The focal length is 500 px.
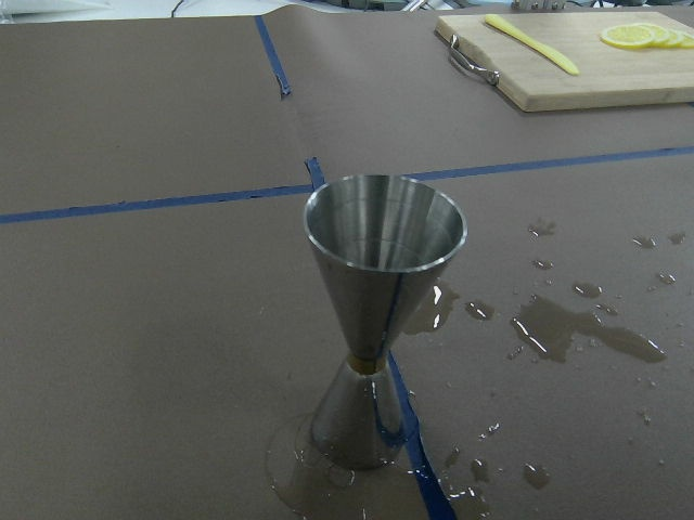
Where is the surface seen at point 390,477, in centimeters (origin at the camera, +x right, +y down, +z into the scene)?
(1.8, 8.9, 20.9)

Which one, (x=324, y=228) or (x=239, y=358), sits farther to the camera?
(x=239, y=358)

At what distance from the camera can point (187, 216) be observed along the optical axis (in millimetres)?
332

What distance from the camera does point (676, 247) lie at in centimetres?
33.1

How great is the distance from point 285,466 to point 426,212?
123 millimetres

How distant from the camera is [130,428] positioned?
22.0 centimetres

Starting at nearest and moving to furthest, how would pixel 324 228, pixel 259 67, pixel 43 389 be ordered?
pixel 324 228
pixel 43 389
pixel 259 67

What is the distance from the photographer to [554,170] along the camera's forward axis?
0.396 meters

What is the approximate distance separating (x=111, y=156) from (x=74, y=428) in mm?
231

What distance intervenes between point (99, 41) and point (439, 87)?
0.375 metres

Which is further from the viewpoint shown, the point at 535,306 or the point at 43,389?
the point at 535,306

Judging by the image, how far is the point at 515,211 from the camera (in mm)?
353

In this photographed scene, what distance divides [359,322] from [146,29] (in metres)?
0.574

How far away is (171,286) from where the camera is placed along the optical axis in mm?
284

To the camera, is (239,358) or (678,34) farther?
(678,34)

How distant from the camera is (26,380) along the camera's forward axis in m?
0.235

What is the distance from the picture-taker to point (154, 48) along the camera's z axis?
1.797 ft

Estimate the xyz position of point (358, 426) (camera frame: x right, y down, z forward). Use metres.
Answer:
(0.004, 0.066, 0.203)

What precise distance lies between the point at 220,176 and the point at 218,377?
0.579ft

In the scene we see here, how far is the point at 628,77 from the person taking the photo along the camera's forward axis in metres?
0.503

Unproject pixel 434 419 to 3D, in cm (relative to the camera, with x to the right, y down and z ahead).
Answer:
(3.9, 7.2, 23.0)

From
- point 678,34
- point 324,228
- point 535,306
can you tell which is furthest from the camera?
point 678,34

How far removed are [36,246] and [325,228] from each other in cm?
23.3
